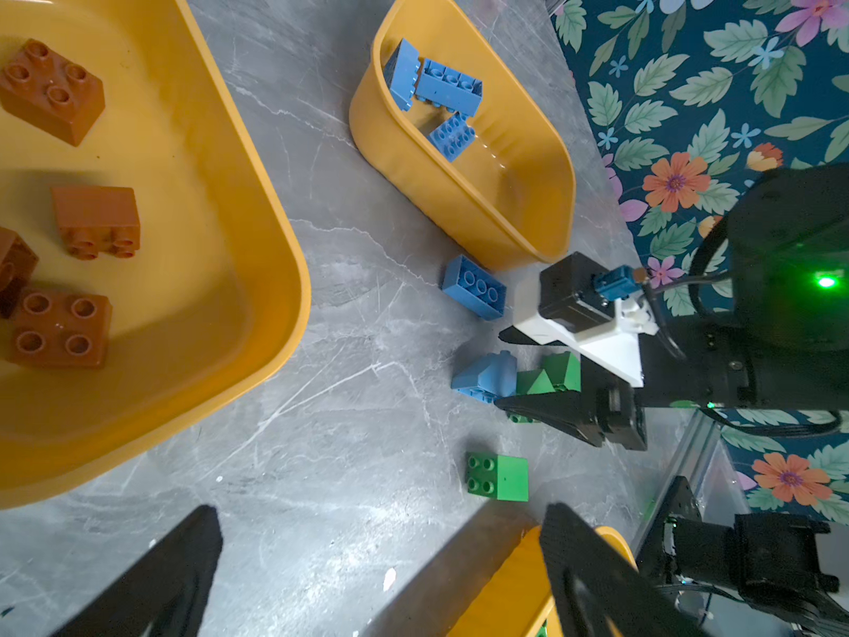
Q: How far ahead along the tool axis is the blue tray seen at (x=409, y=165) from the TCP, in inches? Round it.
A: 10 in
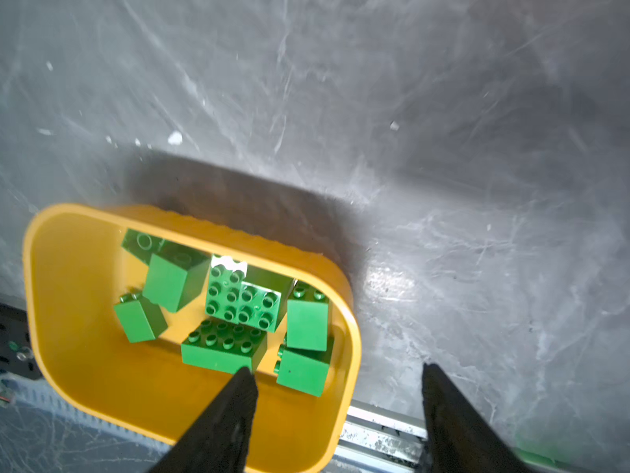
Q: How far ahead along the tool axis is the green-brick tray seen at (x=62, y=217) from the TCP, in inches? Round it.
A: 4 in
